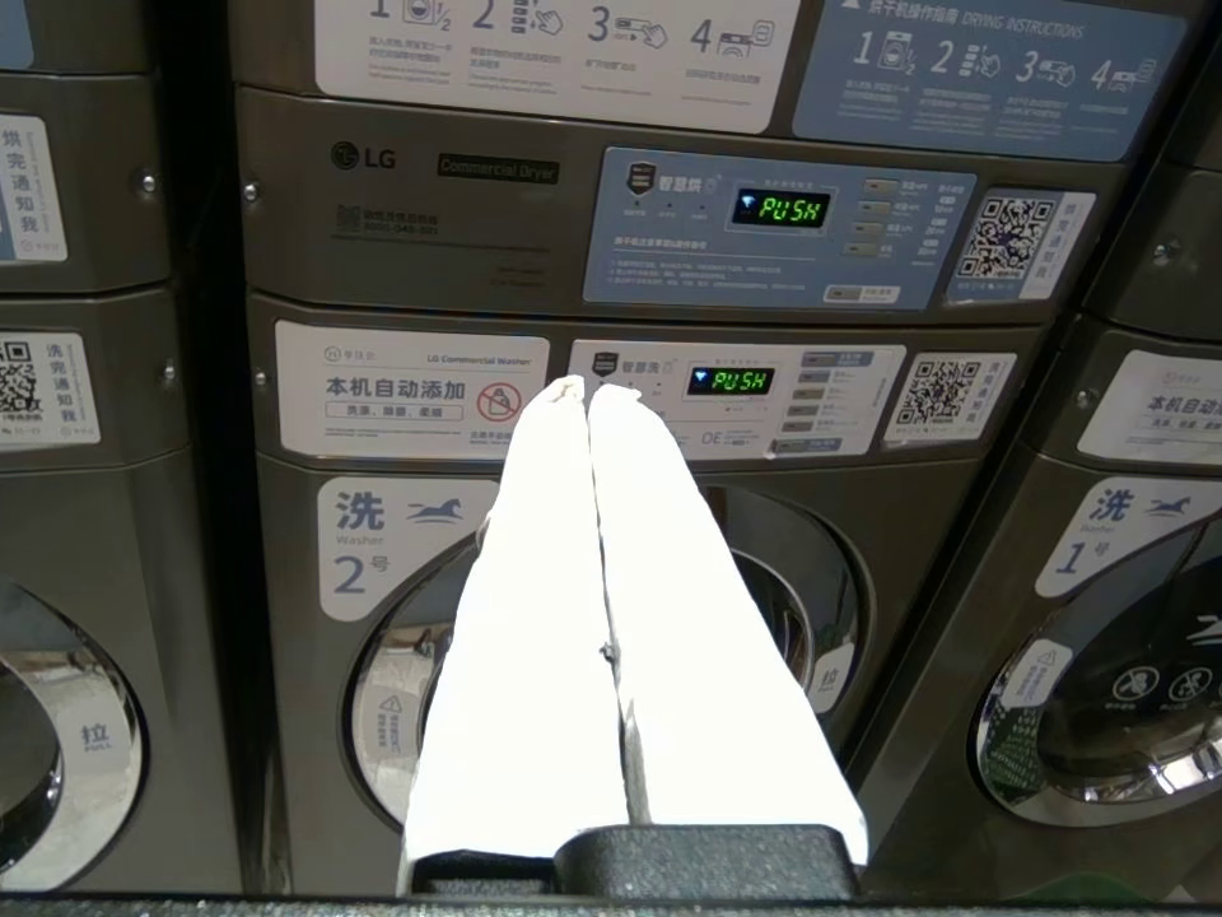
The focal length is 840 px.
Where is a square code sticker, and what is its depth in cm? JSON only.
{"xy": [8, 380], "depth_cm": 56.0}
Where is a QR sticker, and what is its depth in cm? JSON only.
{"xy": [1010, 227], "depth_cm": 62.1}
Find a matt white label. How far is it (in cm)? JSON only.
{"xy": [647, 61], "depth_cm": 50.1}
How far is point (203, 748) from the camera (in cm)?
83.4
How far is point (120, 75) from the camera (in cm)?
48.9
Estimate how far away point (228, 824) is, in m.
0.90
